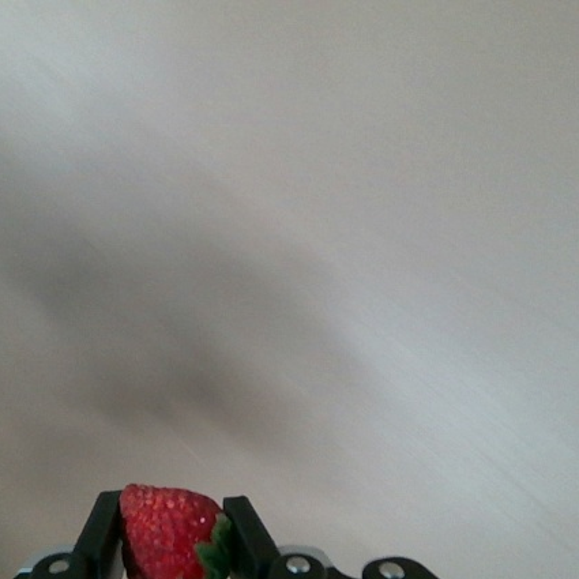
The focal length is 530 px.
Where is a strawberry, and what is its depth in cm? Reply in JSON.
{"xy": [175, 527], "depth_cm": 13.5}
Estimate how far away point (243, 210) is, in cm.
22.8
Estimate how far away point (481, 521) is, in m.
0.219
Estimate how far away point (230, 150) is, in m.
0.228
